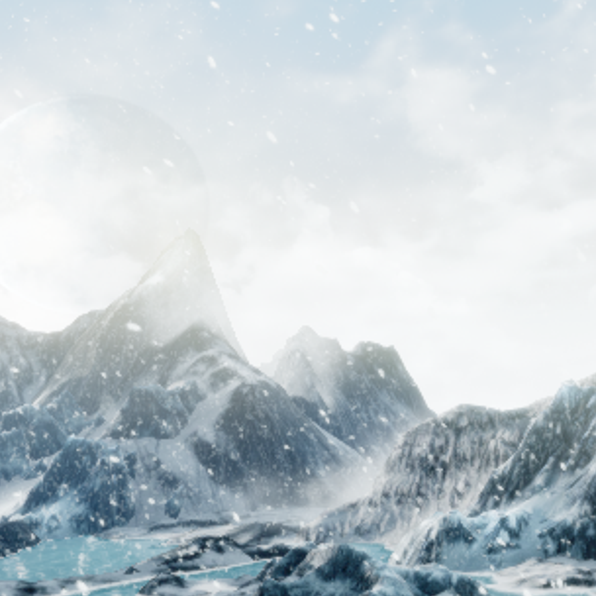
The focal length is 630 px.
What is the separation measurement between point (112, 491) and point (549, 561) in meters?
31.0

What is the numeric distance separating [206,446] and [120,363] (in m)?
21.7

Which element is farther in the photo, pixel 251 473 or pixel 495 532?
pixel 251 473

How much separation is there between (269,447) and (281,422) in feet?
10.4

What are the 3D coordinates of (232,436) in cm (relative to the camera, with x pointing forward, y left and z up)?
(4992, 537, -1082)

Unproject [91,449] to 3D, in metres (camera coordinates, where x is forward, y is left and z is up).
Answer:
(43.88, 14.59, -10.60)

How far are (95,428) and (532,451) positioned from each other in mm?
45192

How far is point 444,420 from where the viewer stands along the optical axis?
2913 cm

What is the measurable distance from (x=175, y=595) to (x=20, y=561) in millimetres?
16014

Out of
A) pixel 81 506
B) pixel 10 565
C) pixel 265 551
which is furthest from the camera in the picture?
pixel 81 506

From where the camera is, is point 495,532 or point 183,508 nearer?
point 495,532

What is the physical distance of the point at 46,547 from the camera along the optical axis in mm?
33957

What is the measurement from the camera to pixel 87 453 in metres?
43.6

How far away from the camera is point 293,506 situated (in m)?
45.7

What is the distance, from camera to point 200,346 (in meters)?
65.0

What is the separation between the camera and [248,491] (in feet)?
151

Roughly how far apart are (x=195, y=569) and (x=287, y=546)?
216 inches

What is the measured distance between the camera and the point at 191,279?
76.9 metres

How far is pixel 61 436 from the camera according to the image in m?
57.4

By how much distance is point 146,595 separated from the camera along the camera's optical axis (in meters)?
16.3

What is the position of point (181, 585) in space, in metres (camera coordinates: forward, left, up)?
(17.13, 3.17, -7.60)

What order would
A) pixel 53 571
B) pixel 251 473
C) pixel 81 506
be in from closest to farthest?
pixel 53 571
pixel 81 506
pixel 251 473

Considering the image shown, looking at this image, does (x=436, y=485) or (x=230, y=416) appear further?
(x=230, y=416)
